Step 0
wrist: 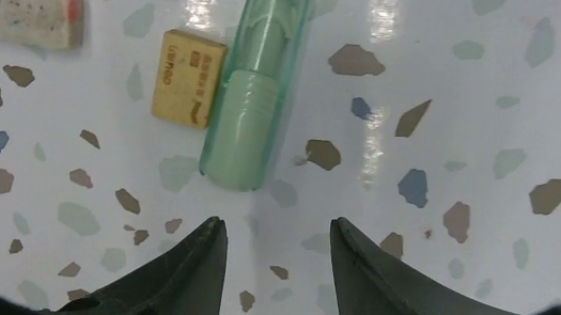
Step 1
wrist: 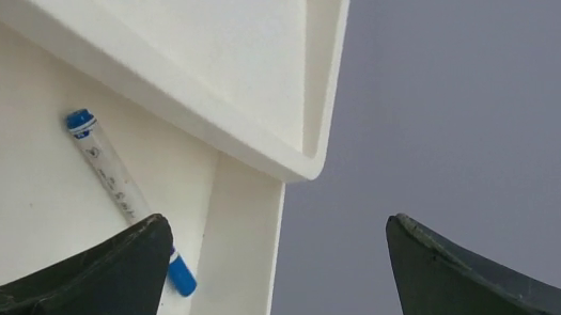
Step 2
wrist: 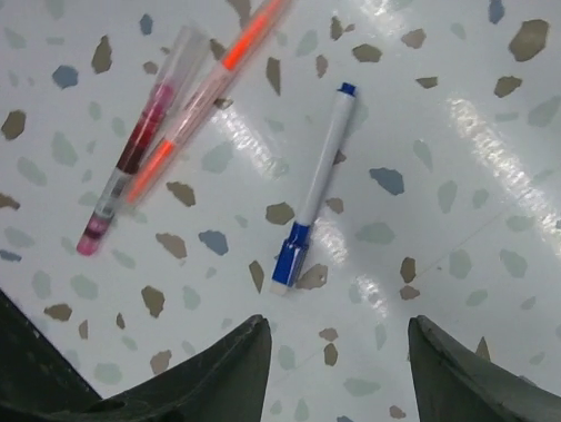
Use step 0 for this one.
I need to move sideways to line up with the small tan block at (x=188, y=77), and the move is 3.3 cm to the left.
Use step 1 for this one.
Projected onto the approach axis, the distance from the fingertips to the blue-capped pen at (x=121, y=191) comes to 7.5 cm.
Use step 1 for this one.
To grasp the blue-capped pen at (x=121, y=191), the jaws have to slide left.
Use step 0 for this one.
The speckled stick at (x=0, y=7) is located 12.5 cm from the end effector's fingertips.
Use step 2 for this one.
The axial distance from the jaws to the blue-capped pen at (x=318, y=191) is 9.4 cm.
